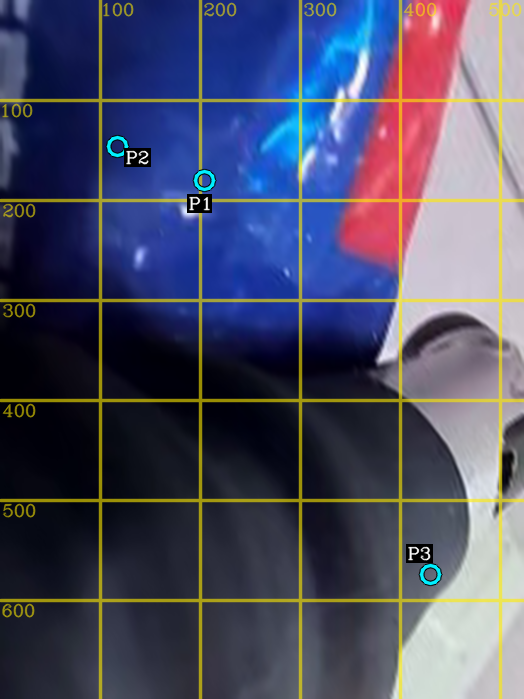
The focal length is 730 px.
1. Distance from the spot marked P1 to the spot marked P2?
0.008 m.
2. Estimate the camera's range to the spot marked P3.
0.077 m.
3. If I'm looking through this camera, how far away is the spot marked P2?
0.069 m.
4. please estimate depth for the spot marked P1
0.071 m.
